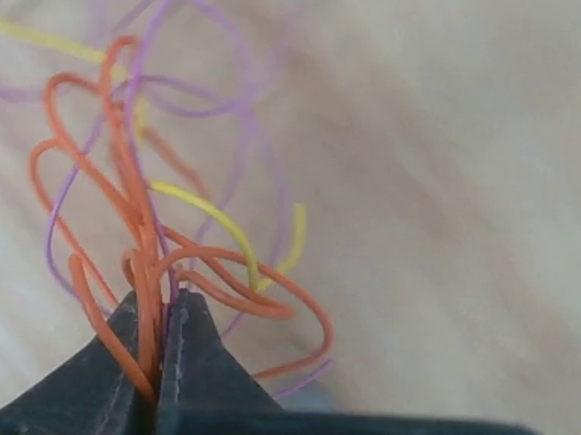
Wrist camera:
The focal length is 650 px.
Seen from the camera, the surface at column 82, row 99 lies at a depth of 7.0 in.
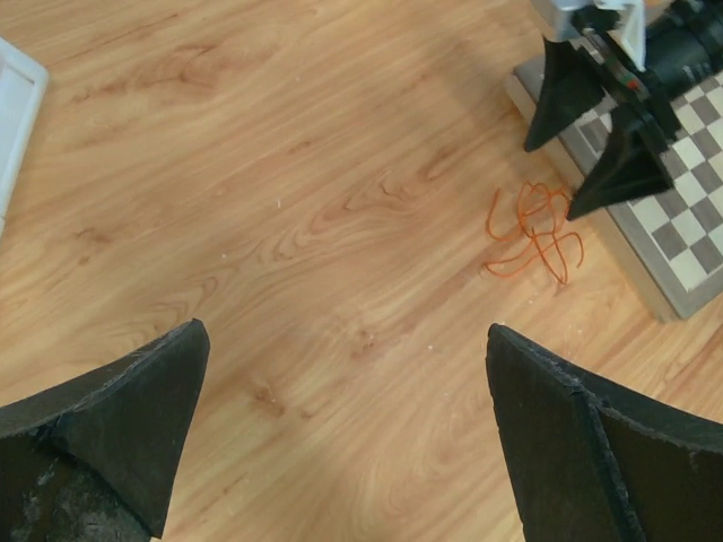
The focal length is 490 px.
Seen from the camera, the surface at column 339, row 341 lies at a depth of 15.4 in.
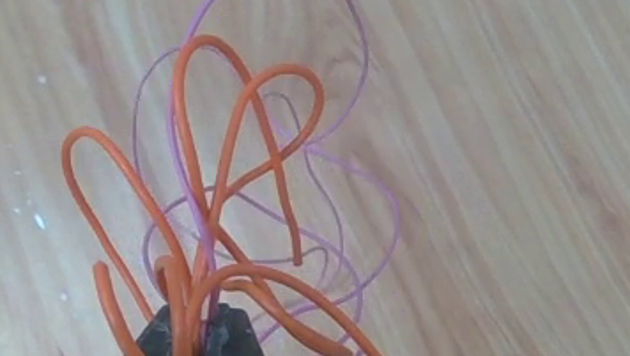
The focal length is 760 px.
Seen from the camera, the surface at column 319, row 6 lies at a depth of 14.1 in.
